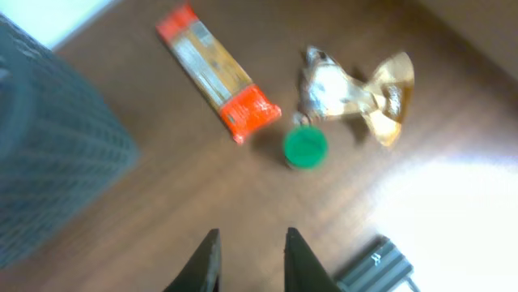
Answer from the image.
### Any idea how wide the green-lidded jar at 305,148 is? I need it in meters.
Approximately 0.067 meters.

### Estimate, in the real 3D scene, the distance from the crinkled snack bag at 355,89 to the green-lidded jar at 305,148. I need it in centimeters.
Approximately 14.5 centimeters.

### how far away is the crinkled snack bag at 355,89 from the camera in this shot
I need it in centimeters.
Approximately 44.6 centimeters.

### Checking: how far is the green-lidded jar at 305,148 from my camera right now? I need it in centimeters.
Approximately 39.8 centimeters.

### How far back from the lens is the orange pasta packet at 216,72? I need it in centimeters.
Approximately 49.9 centimeters.

